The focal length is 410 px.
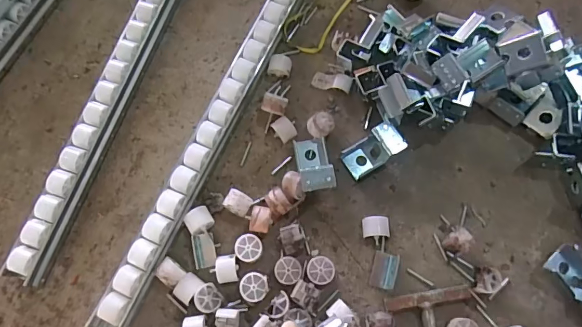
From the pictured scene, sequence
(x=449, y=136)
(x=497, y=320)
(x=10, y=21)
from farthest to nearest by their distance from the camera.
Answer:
1. (x=10, y=21)
2. (x=449, y=136)
3. (x=497, y=320)

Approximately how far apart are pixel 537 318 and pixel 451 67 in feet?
1.085

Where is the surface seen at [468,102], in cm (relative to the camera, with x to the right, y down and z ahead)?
(24.2, -8.3, 56.2)

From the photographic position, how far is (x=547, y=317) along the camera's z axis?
0.508m

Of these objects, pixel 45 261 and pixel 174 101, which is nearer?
pixel 45 261

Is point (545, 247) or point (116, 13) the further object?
point (116, 13)

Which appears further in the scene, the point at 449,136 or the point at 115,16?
the point at 115,16

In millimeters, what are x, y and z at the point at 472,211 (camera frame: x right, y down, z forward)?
(243, 65, 555)

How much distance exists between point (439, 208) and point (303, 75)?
27.7cm

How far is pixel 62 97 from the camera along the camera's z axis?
2.094ft

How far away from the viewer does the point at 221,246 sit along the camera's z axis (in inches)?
21.96

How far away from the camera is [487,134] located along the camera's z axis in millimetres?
587

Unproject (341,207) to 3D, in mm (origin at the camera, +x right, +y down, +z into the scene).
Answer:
(70, 60, 567)

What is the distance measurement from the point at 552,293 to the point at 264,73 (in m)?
0.488

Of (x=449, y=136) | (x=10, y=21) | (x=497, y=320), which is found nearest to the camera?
(x=497, y=320)

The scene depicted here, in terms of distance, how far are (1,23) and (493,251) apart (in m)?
0.790

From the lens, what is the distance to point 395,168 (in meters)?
0.581

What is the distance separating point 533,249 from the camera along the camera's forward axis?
0.534 meters

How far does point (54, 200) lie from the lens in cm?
54.9

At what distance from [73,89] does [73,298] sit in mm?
314

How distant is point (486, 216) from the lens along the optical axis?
1.809 feet

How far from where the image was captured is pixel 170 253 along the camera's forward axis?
1.824 ft

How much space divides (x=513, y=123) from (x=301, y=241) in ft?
1.097
